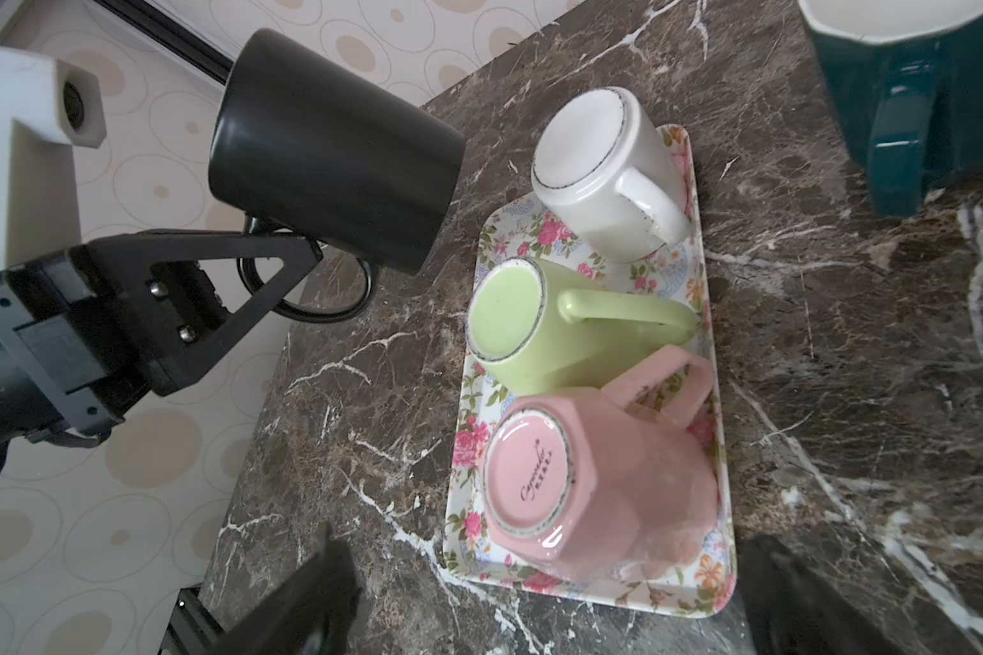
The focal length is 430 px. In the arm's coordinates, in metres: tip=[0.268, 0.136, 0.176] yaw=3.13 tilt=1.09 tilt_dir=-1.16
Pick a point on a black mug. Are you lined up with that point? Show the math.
Black mug: at (336, 165)
Where the gripper would land if lowered vertically: (758, 561)
Offset right in the picture ≈ -0.097 m
Offset up in the picture ≈ 0.143 m
Picture right, in the arm's axes = (cos(yaw), sin(yaw)) = (cos(3.13), sin(3.13)) = (-1.000, 0.012)
Picture up, in the arm's axes = (-sin(yaw), cos(yaw)) = (-0.012, -1.000)
Move = offset right × picture right + offset up × picture up = -0.097 × (-1.000, 0.012) + 0.143 × (-0.012, -1.000) = (0.095, -0.144) m
Goal = tip + move = (0.268, 0.136) + (0.095, -0.144) = (0.363, -0.008) m
Distance to move = √(0.095² + (-0.144)²) = 0.173 m
Lined up (within 0.02 m)? 0.173 ≥ 0.02, so no
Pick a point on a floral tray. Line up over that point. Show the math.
Floral tray: at (690, 592)
Where the gripper would land if lowered vertically: (758, 561)
Offset right in the picture ≈ -0.034 m
Offset up in the picture ≈ -0.013 m
Picture right, in the arm's axes = (cos(yaw), sin(yaw)) = (cos(3.13), sin(3.13)) = (-1.000, 0.012)
Picture up, in the arm's axes = (-sin(yaw), cos(yaw)) = (-0.012, -1.000)
Move = offset right × picture right + offset up × picture up = -0.034 × (-1.000, 0.012) + (-0.013) × (-0.012, -1.000) = (0.034, 0.013) m
Goal = tip + move = (0.268, 0.136) + (0.034, 0.013) = (0.302, 0.149) m
Distance to move = √(0.034² + 0.013²) = 0.036 m
Lined up to begin with (within 0.02 m)? 0.036 ≥ 0.02, so no
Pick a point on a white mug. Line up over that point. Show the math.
White mug: at (605, 176)
Where the gripper would land if lowered vertically: (758, 561)
Offset right in the picture ≈ -0.025 m
Offset up in the picture ≈ 0.185 m
Picture right, in the arm's axes = (cos(yaw), sin(yaw)) = (cos(3.13), sin(3.13)) = (-1.000, 0.012)
Picture up, in the arm's axes = (-sin(yaw), cos(yaw)) = (-0.012, -1.000)
Move = offset right × picture right + offset up × picture up = -0.025 × (-1.000, 0.012) + 0.185 × (-0.012, -1.000) = (0.023, -0.185) m
Goal = tip + move = (0.268, 0.136) + (0.023, -0.185) = (0.291, -0.049) m
Distance to move = √(0.023² + (-0.185)²) = 0.186 m
Lined up to begin with (within 0.02 m)? 0.186 ≥ 0.02, so no
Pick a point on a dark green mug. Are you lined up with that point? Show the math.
Dark green mug: at (937, 27)
Where the gripper would land if lowered vertically: (758, 561)
Offset right in the picture ≈ 0.112 m
Offset up in the picture ≈ 0.140 m
Picture right, in the arm's axes = (cos(yaw), sin(yaw)) = (cos(3.13), sin(3.13)) = (-1.000, 0.012)
Picture up, in the arm's axes = (-sin(yaw), cos(yaw)) = (-0.012, -1.000)
Move = offset right × picture right + offset up × picture up = 0.112 × (-1.000, 0.012) + 0.140 × (-0.012, -1.000) = (-0.114, -0.139) m
Goal = tip + move = (0.268, 0.136) + (-0.114, -0.139) = (0.154, -0.003) m
Distance to move = √((-0.114)² + (-0.139)²) = 0.180 m
Lined up (within 0.02 m)? 0.180 ≥ 0.02, so no
